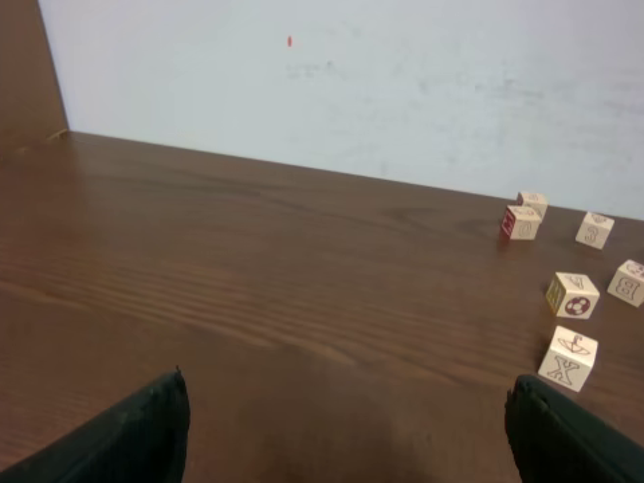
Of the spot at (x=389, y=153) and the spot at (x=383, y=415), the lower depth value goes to the spot at (x=383, y=415).
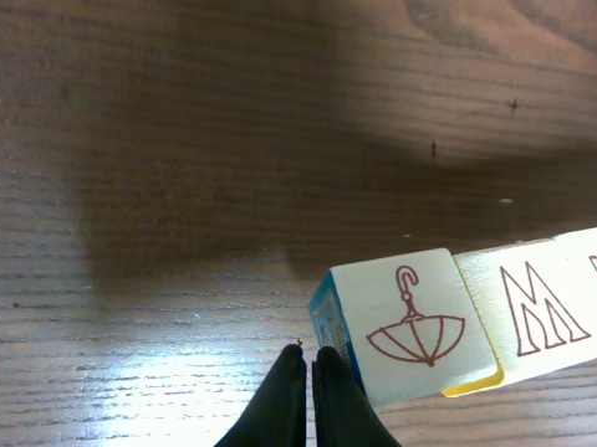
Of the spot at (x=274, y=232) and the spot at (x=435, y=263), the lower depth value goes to the spot at (x=435, y=263).
